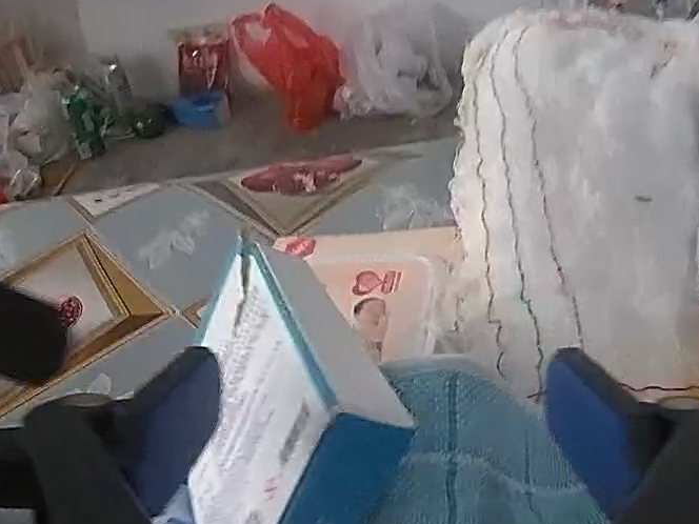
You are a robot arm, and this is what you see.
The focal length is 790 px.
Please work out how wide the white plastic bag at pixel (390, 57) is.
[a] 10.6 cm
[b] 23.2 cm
b

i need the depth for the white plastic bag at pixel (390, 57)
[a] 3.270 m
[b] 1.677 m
b

